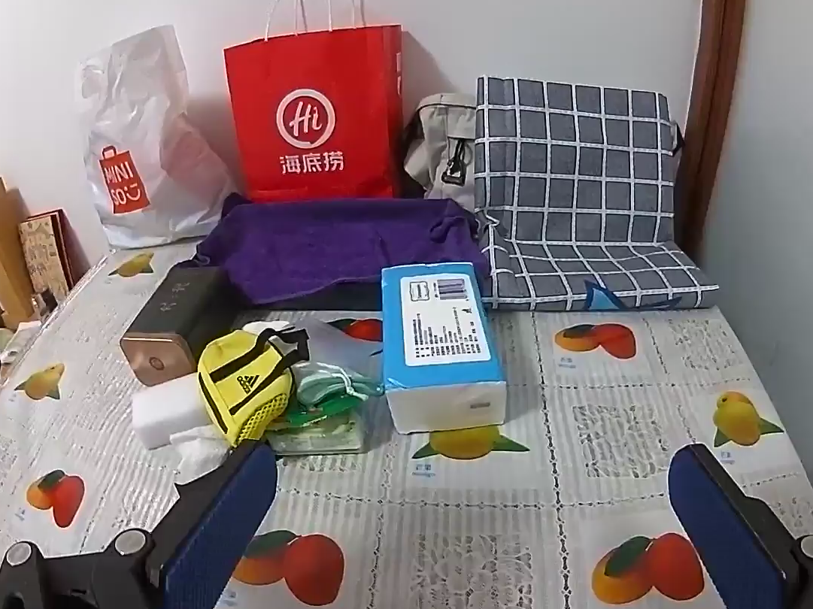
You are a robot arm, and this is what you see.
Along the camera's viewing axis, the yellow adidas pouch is 33.1 cm out.
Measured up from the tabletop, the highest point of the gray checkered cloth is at 18.7 cm.
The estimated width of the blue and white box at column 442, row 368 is 8.7 cm.
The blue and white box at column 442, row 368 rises 5.9 cm from the tabletop.
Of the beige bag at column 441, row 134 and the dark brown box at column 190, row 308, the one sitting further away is the beige bag.
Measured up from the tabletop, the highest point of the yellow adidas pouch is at 6.1 cm.
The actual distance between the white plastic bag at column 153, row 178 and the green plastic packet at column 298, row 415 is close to 43.9 cm.
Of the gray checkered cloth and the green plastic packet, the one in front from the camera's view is the green plastic packet.
